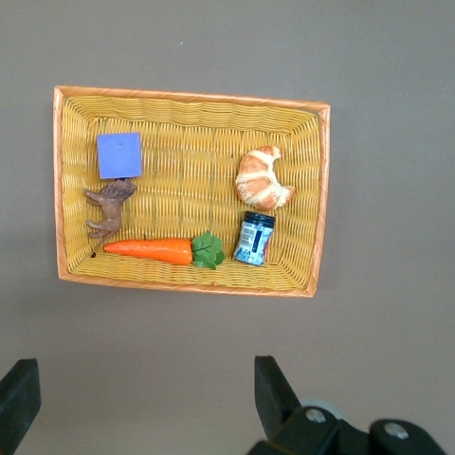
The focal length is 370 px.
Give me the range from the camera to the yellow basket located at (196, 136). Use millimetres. 570 millimetres
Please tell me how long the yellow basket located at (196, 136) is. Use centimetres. 39.0 centimetres
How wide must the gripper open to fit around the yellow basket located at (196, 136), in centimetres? 27.7 centimetres
